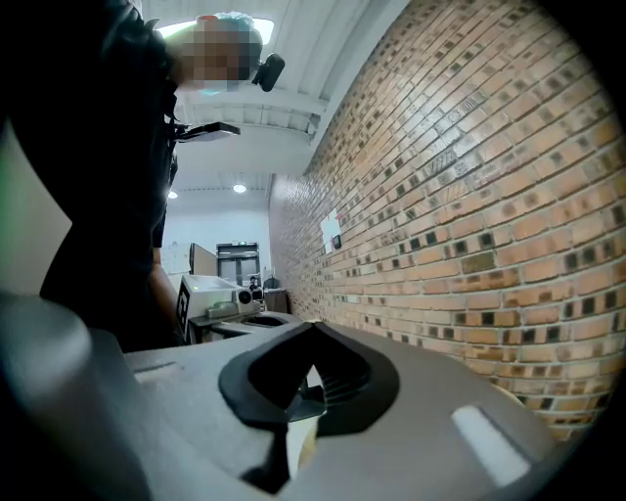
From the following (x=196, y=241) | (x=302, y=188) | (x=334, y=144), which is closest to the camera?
(x=334, y=144)

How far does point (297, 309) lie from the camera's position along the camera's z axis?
2344 mm

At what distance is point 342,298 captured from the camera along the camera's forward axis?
3.551ft

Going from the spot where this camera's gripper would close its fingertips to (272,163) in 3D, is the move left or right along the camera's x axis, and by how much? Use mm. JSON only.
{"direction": "left", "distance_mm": 455}

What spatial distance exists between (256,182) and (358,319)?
18.862ft

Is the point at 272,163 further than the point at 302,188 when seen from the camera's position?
No

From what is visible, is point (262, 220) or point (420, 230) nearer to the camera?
point (420, 230)

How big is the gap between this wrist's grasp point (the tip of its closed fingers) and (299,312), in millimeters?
2355

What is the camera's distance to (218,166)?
1.350 metres

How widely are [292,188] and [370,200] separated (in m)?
1.710

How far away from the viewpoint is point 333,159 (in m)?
1.085

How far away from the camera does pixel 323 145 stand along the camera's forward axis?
3.957ft

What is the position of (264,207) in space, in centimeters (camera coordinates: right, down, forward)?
(-201.6, -176.3, 574.3)

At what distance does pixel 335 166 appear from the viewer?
3.510ft

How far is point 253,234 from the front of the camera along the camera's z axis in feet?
17.902

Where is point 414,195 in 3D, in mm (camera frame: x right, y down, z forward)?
(417, -232, 522)

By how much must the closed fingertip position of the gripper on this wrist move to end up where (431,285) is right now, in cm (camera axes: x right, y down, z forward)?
(46.4, 8.0, 36.8)

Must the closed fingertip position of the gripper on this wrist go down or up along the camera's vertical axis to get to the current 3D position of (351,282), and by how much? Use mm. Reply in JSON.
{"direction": "down", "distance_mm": 161}

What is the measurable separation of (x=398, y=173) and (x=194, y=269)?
7.569 ft

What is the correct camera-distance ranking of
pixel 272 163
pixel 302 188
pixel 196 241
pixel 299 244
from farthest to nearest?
pixel 196 241 > pixel 299 244 > pixel 302 188 > pixel 272 163

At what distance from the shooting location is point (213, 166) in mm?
1329

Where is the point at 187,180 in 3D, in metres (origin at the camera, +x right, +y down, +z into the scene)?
(-4.545, -2.533, 4.034)

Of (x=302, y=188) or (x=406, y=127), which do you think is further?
(x=302, y=188)

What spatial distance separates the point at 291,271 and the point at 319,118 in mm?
2226

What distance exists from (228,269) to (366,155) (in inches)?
225.23

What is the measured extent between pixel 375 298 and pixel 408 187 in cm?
59.5

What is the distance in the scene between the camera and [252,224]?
5504mm
